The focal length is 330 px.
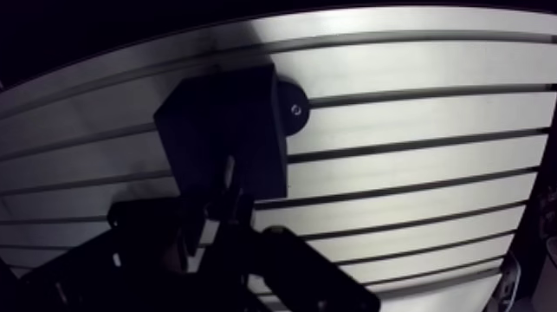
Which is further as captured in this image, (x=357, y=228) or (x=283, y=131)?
(x=357, y=228)

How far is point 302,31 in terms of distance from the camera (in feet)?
0.764

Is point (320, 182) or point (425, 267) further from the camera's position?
point (425, 267)

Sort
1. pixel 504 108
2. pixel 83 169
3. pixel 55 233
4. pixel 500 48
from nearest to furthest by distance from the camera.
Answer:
pixel 500 48
pixel 504 108
pixel 83 169
pixel 55 233

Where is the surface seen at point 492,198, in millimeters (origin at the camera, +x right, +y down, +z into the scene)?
(242, 47, 316)

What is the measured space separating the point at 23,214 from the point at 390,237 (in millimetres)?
464

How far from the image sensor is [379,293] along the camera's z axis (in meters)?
0.402

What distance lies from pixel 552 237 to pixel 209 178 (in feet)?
6.760

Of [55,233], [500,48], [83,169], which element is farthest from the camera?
[55,233]

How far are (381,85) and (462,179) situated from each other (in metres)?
0.145

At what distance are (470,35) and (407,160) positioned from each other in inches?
5.09

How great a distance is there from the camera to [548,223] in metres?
1.430

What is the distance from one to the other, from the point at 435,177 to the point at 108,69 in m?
0.315

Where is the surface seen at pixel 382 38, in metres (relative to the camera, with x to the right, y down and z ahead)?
(0.081, -0.092, 0.238)

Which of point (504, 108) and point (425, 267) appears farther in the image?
point (425, 267)

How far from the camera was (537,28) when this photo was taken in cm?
21.4

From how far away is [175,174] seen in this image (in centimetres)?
21.6

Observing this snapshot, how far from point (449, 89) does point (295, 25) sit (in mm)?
143

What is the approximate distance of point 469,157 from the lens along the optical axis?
0.289 metres

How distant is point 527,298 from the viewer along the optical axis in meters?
2.034

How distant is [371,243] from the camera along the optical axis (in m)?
0.350

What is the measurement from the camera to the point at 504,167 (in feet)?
0.963

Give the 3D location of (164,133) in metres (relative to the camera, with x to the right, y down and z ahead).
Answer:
(-0.071, -0.015, 0.199)
